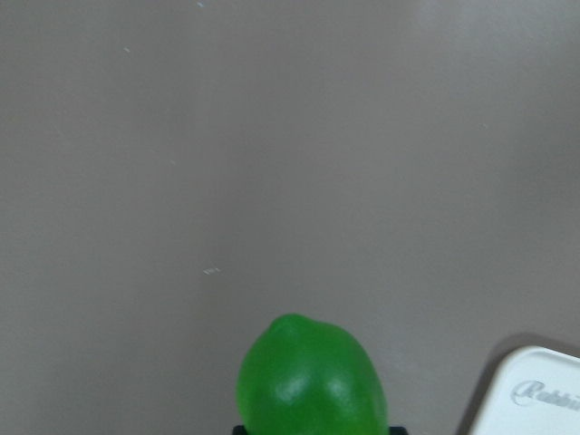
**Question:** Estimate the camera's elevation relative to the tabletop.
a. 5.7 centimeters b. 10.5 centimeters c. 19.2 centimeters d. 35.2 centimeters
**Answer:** d

